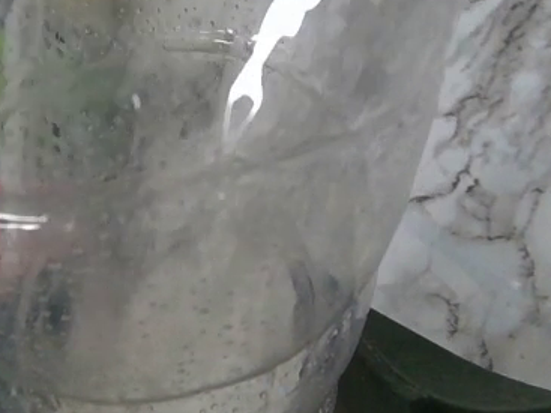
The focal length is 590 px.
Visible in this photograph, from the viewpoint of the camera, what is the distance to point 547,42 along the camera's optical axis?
0.248 m

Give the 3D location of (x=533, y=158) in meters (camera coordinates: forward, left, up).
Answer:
(0.243, -0.101, 0.019)

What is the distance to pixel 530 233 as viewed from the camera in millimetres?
239

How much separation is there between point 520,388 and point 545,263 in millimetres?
166

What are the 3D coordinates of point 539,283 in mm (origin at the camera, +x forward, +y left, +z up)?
(234, -99, -29)

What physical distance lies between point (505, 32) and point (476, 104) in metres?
0.032

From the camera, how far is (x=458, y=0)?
0.269m

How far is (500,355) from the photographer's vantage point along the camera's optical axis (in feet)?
0.775

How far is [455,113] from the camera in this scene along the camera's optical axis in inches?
10.24

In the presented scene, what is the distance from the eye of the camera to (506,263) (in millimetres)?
241

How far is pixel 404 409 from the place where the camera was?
0.217ft

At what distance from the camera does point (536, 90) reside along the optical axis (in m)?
0.247

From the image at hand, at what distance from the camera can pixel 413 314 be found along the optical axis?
25.3 cm

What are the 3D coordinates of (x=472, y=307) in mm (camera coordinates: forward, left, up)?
(244, -78, -40)
